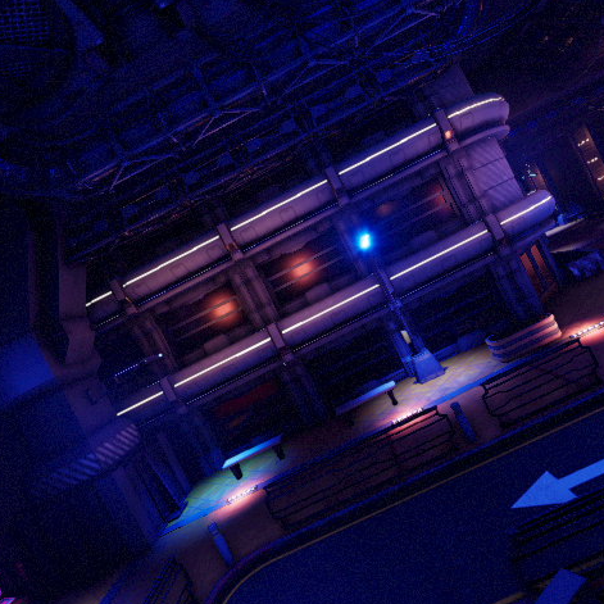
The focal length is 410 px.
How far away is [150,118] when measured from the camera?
1004 cm

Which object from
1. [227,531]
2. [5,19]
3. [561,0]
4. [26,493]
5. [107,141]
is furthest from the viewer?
[561,0]

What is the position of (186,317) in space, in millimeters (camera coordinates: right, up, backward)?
(-5142, -691, -18456)

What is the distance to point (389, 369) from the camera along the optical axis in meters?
17.9

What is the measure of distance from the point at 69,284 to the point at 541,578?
15862 mm

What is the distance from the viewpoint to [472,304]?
17.6 meters

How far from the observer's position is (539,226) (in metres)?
17.0

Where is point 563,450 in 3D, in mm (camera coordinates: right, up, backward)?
(5482, -3117, -8459)

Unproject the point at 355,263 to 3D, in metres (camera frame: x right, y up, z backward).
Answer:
(2.29, 1.63, -17.36)

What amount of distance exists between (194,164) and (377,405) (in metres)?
11.3

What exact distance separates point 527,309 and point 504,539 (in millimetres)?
12157

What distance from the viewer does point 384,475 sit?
35.2 feet

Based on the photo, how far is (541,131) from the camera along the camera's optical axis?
28868 mm

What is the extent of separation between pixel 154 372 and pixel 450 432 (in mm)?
12575

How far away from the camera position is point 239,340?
711 inches

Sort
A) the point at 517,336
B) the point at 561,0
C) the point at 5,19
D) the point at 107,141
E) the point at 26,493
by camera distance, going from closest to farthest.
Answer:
the point at 5,19 → the point at 107,141 → the point at 517,336 → the point at 26,493 → the point at 561,0

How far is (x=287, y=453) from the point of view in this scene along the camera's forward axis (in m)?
15.9

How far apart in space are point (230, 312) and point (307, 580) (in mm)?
11540

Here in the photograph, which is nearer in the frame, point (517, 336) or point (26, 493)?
point (517, 336)

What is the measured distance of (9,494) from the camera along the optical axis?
14209mm

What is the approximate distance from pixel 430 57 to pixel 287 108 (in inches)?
200

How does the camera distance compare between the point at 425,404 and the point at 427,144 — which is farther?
the point at 427,144

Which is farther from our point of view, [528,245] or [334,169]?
[528,245]
